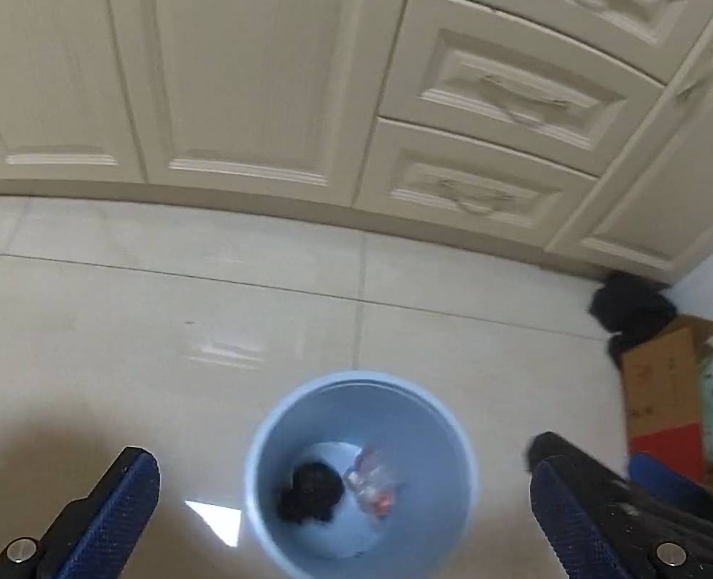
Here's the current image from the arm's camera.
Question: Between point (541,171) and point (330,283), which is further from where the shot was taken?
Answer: point (330,283)

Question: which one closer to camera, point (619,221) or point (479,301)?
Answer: point (619,221)

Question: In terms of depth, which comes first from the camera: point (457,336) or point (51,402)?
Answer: point (51,402)

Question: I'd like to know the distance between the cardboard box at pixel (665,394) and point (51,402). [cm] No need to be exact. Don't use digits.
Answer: one hundred sixteen centimetres

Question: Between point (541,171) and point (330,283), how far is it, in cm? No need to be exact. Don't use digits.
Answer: forty-three centimetres

